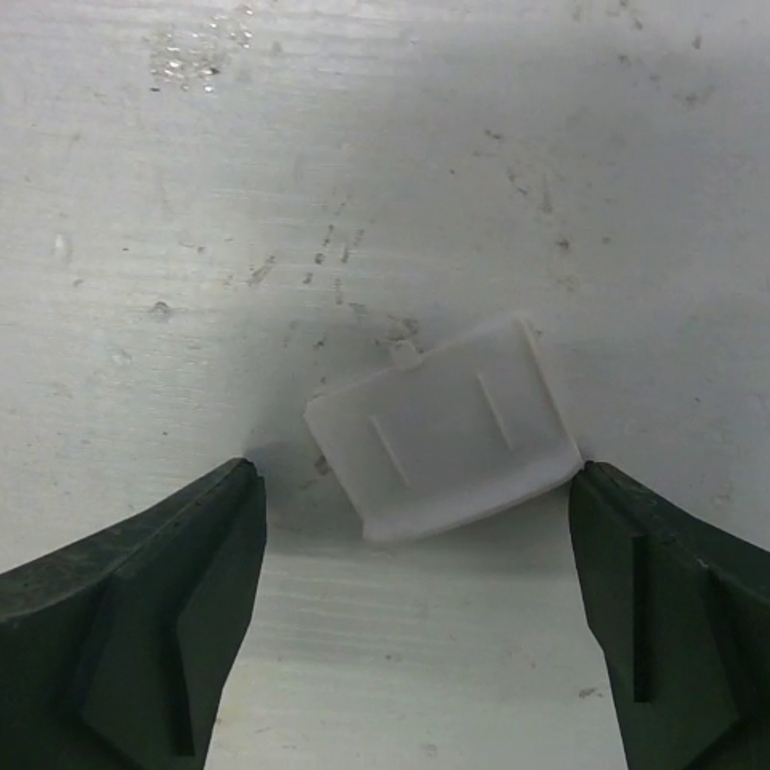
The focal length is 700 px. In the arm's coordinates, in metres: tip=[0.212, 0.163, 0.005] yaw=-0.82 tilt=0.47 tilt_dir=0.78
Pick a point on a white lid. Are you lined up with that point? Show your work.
White lid: at (441, 437)
Where the gripper would land: (415, 467)
Error right in the picture ≈ 0.005 m
Error up in the picture ≈ 0.007 m
Picture right, in the arm's axes = (cos(yaw), sin(yaw)) = (cos(-0.82), sin(-0.82)) = (0.682, -0.731)
Picture up, in the arm's axes = (-sin(yaw), cos(yaw)) = (0.731, 0.682)
Move = error right × picture right + error up × picture up = 0.005 × (0.682, -0.731) + 0.007 × (0.731, 0.682) = (0.009, 0.001) m
Target = tip + move = (0.212, 0.163) + (0.009, 0.001) = (0.221, 0.164) m
Distance to move = √(0.009² + 0.001²) = 0.009 m
Lined up (within 0.02 m)? 0.009 < 0.02, so yes
